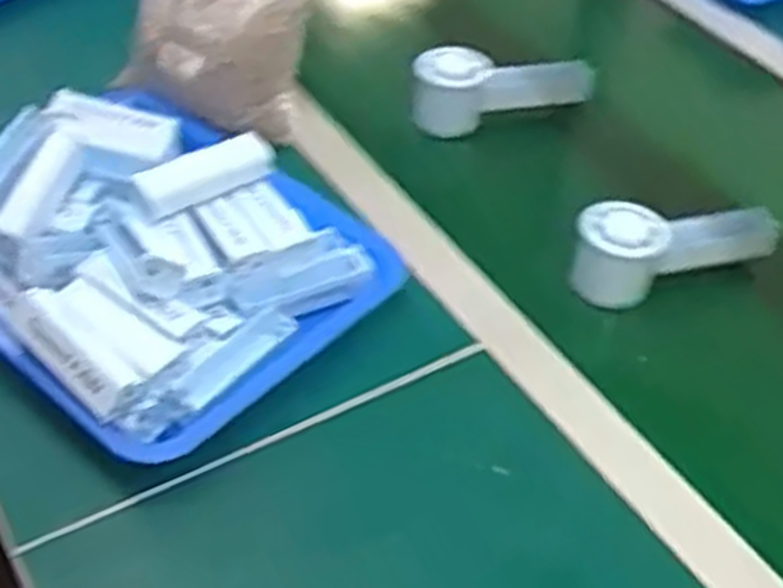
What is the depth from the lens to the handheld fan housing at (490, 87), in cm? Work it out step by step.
Edges: (412, 91), (593, 91)
Physical size parallel to the image plane: about 15.8 cm
Size in pixels = 593 - 412 = 181 px
Focal length: about 1070 px
Distance = focal length * physical size / size in pixels = 1070 * 15.8 / 181 = 93.4 cm
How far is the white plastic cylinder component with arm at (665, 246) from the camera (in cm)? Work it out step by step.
Edges: (576, 240), (775, 249)
Physical size parallel to the image plane: about 14.9 cm
Size in pixels = sqrt((775 - 576)^2 + (249 - 240)^2) = 199 px
Distance = focal length * physical size / size in pixels = 1070 * 14.9 / 199 = 80.1 cm
